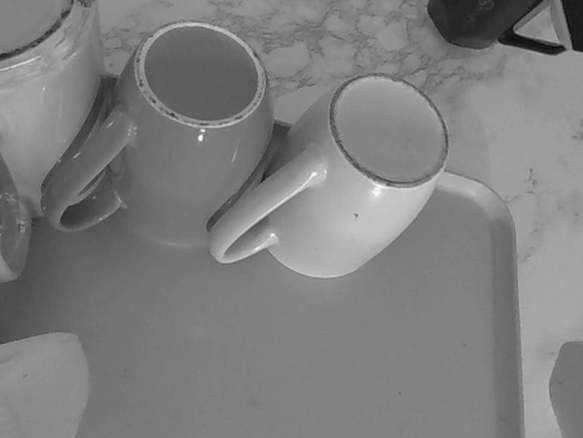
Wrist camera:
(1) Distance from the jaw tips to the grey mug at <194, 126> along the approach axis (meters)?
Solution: 0.109m
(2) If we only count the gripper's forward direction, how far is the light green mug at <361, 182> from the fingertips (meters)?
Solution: 0.114m
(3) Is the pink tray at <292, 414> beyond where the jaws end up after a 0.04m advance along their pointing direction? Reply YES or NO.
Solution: YES
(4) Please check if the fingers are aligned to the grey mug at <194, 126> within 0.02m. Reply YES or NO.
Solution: NO
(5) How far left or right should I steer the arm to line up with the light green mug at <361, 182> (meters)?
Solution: right 0.016m
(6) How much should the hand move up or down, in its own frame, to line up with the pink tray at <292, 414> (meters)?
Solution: down 0.146m
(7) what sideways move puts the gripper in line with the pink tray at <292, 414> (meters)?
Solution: left 0.015m
